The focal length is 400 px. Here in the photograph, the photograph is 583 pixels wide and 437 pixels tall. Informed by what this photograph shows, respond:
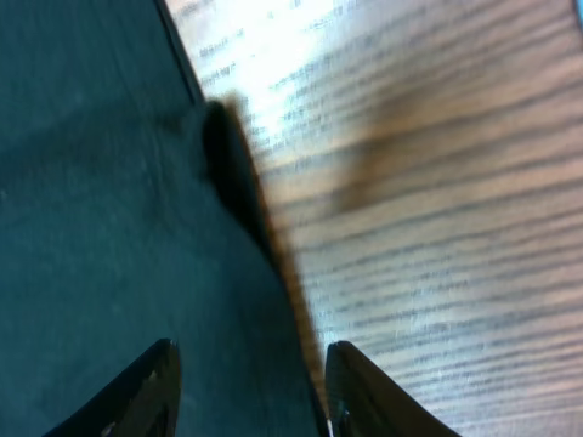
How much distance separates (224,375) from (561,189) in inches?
5.15

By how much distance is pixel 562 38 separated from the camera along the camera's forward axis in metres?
0.11

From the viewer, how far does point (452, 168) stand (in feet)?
0.39

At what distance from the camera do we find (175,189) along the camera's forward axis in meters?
0.13

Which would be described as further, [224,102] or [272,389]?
[272,389]

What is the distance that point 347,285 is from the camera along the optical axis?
0.448ft

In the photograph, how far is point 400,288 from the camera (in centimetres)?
13.5

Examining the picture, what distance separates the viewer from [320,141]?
12.2 cm

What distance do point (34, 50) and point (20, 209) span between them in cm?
5.9

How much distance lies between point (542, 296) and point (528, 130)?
0.05 meters

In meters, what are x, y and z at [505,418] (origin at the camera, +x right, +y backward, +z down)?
(0.075, -0.147, 0.071)

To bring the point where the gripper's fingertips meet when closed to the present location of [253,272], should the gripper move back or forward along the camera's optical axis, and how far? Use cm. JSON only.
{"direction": "forward", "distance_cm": 4.4}

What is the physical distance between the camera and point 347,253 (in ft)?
0.44

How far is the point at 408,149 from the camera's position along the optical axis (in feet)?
0.39

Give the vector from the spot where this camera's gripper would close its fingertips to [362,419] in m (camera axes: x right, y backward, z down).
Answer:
(0.022, 0.023, 0.001)

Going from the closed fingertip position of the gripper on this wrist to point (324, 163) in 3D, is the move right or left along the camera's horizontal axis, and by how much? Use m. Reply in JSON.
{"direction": "right", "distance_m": 0.020}

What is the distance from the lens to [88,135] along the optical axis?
0.420ft

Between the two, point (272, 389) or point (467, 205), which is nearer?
point (467, 205)

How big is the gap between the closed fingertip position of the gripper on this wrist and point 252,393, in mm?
73

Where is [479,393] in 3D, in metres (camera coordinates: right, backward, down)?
(0.065, -0.145, 0.062)

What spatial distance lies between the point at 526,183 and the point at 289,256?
0.241ft

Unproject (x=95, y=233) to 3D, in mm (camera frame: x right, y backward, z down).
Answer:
(-73, -141, 6)

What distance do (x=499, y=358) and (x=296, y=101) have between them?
10.9cm

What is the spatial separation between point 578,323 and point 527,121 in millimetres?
67
